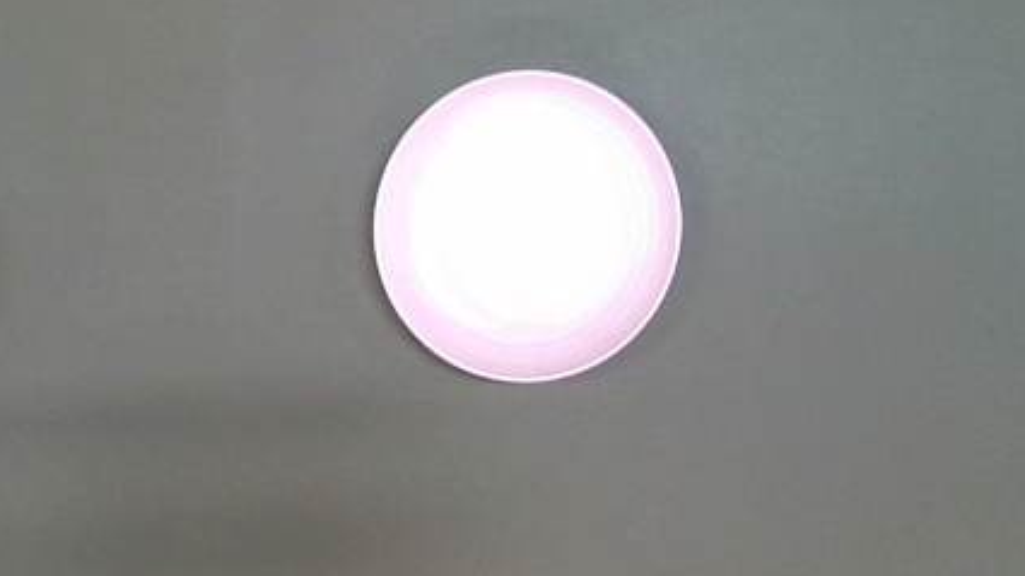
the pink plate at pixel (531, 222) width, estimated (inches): 8
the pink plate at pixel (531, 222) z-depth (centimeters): 62
